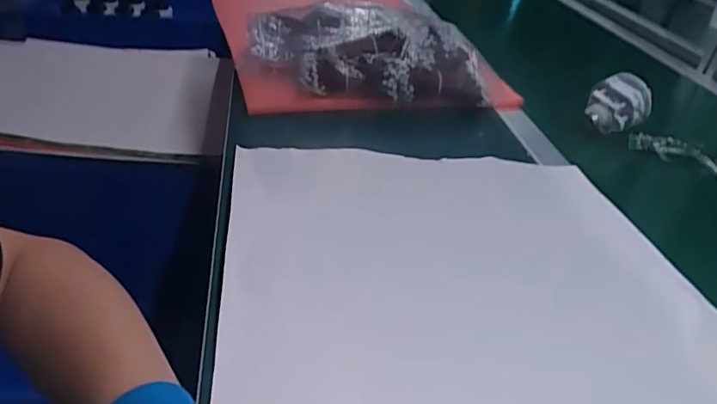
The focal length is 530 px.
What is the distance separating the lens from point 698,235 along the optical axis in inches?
50.67

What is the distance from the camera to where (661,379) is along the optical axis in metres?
0.519

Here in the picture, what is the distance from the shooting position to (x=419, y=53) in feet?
2.141

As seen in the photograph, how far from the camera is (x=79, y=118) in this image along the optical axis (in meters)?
1.289

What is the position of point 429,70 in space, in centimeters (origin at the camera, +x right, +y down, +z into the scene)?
(9.1, -17.0, 67.6)

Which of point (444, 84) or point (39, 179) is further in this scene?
point (39, 179)

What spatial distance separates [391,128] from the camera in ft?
2.188

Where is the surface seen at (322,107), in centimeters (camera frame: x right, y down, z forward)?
(-4.4, -11.7, 64.5)

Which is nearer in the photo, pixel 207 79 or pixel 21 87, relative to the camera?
pixel 207 79

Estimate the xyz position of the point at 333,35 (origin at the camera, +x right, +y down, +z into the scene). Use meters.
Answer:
(-0.030, -0.197, 0.620)

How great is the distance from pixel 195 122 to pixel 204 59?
0.480 feet

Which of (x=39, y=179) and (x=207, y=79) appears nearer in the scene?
(x=39, y=179)

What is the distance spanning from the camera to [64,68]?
128.2 centimetres

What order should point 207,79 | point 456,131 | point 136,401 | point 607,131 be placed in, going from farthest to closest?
point 207,79, point 607,131, point 456,131, point 136,401

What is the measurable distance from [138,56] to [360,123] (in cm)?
78.9

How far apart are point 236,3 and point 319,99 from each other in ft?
0.928

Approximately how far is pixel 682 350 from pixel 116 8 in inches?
70.95

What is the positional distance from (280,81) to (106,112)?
2.693 feet

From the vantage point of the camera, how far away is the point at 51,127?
1302mm

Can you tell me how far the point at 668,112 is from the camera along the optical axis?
1.090 meters

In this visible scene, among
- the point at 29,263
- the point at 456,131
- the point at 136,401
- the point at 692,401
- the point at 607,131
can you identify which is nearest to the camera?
the point at 136,401

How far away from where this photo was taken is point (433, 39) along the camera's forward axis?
69.6 cm

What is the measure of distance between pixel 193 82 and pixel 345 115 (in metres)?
0.656
